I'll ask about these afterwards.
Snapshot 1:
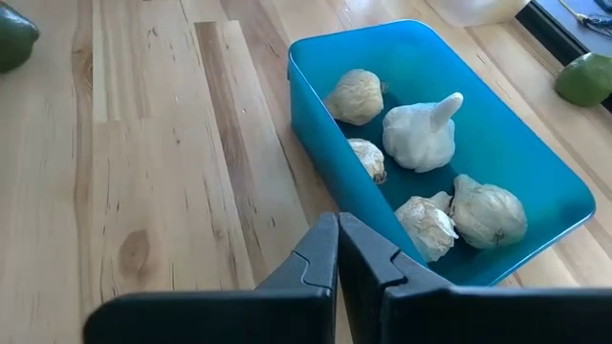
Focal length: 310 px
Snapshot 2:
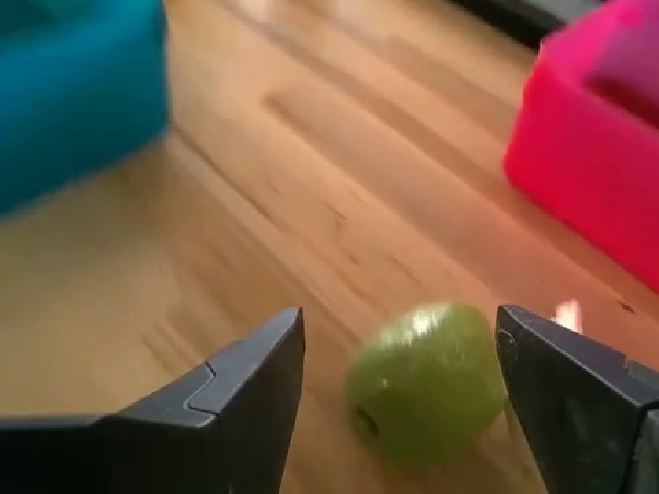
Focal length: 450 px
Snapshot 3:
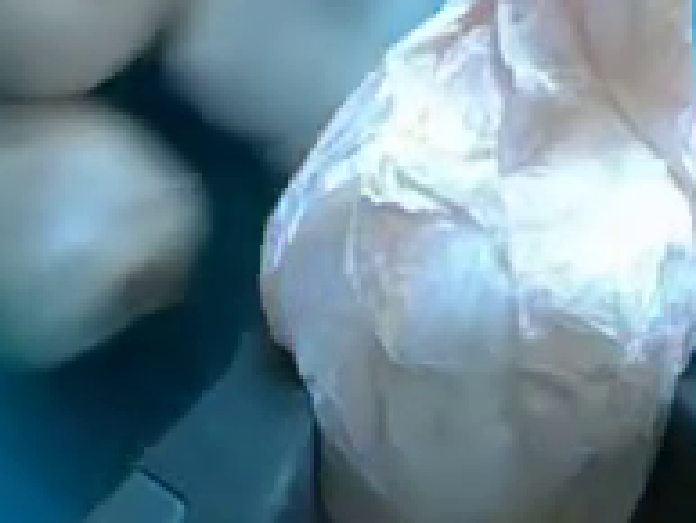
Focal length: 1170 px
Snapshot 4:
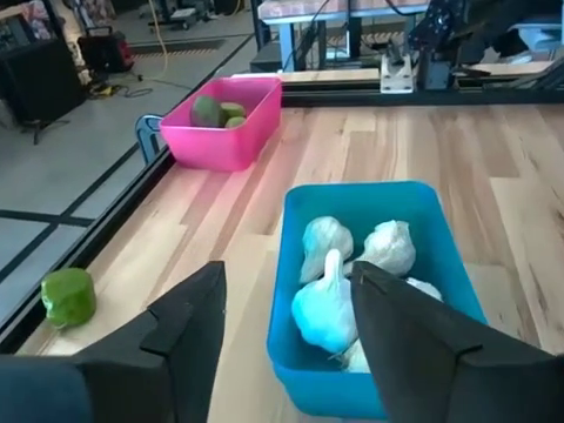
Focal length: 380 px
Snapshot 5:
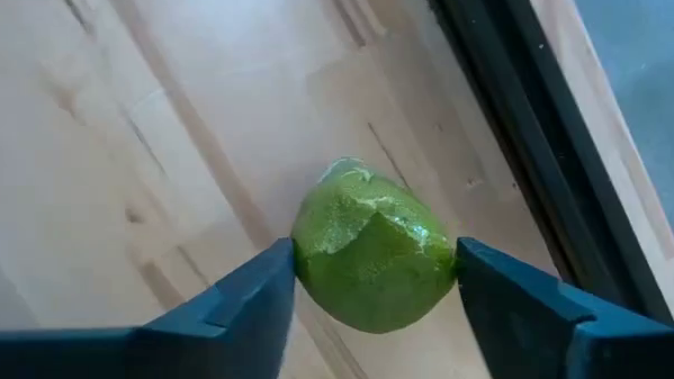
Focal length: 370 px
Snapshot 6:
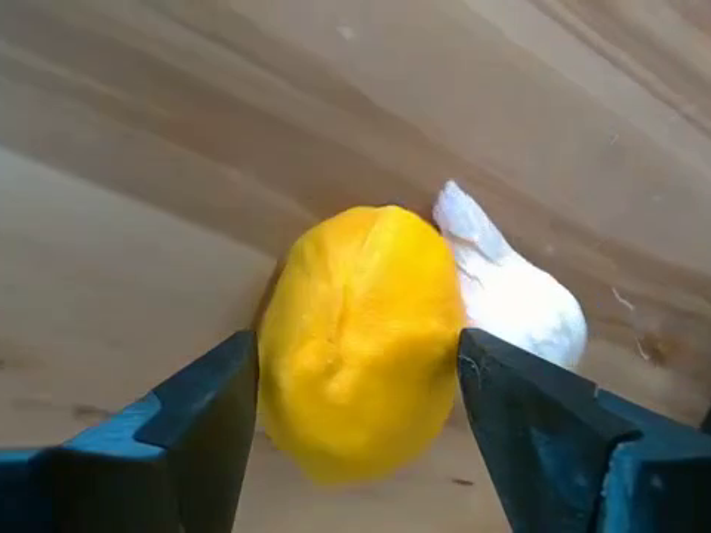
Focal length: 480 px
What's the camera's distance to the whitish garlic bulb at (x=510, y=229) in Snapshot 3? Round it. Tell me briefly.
9cm from the camera.
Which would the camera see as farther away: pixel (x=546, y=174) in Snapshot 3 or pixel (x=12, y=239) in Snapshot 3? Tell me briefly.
It's pixel (x=12, y=239) in Snapshot 3.
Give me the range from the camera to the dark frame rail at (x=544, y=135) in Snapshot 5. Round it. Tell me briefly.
Approximately 11cm.
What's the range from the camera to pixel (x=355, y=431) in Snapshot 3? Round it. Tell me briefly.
Pixel (x=355, y=431) in Snapshot 3 sits about 9cm away.
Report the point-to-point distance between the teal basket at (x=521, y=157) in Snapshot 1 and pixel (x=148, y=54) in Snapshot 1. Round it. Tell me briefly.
~31cm
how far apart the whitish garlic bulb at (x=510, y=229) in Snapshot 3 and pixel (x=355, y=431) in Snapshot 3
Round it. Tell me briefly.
Approximately 2cm.
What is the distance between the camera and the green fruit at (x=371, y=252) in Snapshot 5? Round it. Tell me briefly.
Roughly 9cm.
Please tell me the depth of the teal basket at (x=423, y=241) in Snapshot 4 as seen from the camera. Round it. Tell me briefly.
Close to 34cm.
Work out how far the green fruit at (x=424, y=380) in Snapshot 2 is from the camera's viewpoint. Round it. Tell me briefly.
It's about 13cm away.
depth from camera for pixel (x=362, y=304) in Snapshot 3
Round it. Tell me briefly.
Depth: 9cm.
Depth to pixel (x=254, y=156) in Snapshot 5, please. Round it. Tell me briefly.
Roughly 13cm from the viewpoint.
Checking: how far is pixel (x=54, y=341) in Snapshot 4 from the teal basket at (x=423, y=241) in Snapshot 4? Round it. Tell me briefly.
Straight line: 33cm.
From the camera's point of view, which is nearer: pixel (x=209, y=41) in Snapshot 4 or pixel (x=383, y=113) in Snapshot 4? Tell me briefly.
Pixel (x=383, y=113) in Snapshot 4 is closer to the camera.
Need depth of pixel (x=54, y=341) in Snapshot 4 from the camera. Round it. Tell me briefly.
It's roughly 32cm from the lens.
